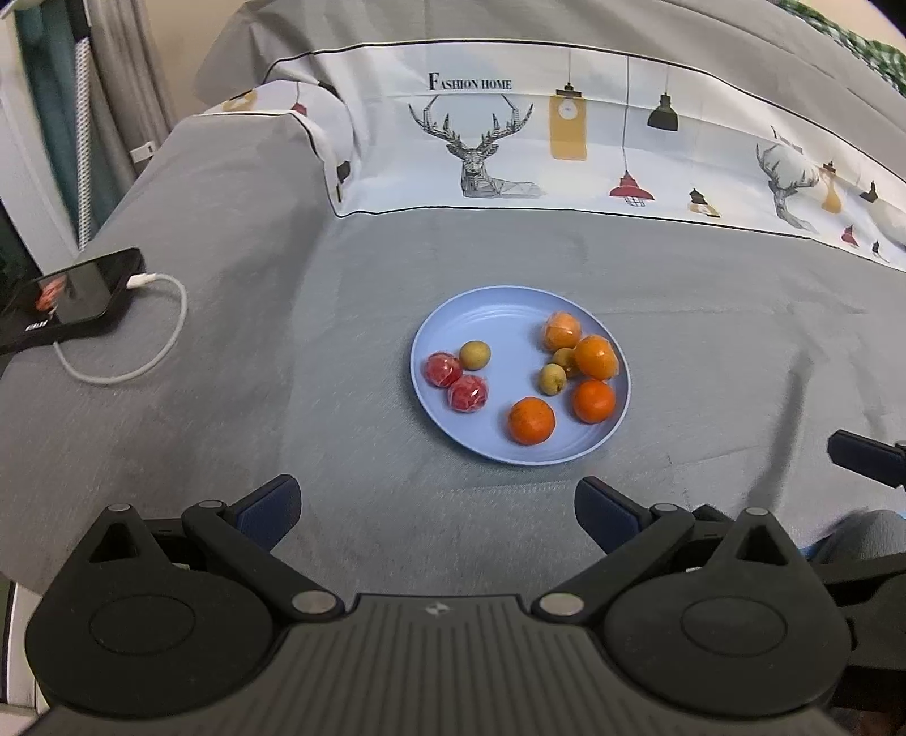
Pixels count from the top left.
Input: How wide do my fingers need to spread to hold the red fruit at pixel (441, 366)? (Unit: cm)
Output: 3.2 cm.
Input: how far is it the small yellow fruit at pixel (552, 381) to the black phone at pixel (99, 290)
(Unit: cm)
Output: 37.5 cm.
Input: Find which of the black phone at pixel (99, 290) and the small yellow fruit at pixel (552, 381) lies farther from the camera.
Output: The small yellow fruit.
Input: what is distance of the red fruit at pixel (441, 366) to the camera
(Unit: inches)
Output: 14.4 in.
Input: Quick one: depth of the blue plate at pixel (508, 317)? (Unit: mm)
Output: 428 mm.
